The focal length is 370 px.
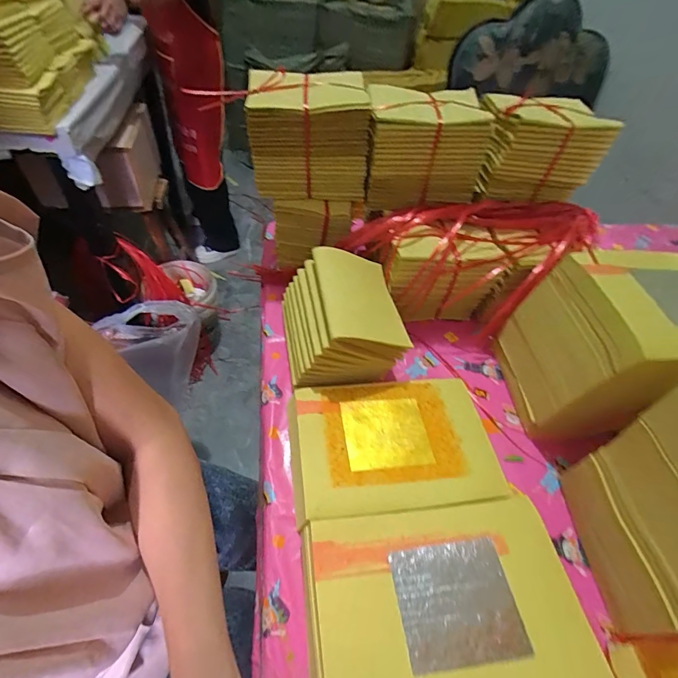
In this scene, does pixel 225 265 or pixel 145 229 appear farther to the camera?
pixel 225 265

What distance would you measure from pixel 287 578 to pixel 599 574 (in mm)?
335

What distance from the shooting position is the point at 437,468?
42.6 centimetres

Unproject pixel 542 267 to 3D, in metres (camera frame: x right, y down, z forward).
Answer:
(0.296, -0.102, 0.560)

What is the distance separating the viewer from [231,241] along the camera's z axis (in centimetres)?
184.4

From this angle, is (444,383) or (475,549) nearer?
(475,549)

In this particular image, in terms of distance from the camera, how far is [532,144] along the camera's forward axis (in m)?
0.53

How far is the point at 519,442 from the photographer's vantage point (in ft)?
1.62

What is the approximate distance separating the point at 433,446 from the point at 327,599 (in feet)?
0.67

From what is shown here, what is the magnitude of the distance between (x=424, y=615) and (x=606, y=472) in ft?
0.80

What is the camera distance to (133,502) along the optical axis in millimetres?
296

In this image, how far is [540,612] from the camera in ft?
1.07

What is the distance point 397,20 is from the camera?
2.00m

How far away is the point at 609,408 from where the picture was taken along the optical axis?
45.0 centimetres

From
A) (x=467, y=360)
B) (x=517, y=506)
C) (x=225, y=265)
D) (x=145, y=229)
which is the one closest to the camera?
(x=517, y=506)

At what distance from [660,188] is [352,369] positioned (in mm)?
946

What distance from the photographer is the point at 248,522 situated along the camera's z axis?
56.8 cm

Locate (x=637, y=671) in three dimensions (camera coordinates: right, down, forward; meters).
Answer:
(0.270, 0.302, 0.338)

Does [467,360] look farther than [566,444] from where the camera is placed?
Yes

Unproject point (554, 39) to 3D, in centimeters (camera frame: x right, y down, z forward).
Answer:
(53.5, -74.6, 97.9)

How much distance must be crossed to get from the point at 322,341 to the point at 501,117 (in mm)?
404

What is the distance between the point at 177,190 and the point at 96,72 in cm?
76.1

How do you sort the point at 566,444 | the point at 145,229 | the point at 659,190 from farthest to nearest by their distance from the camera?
the point at 145,229, the point at 659,190, the point at 566,444
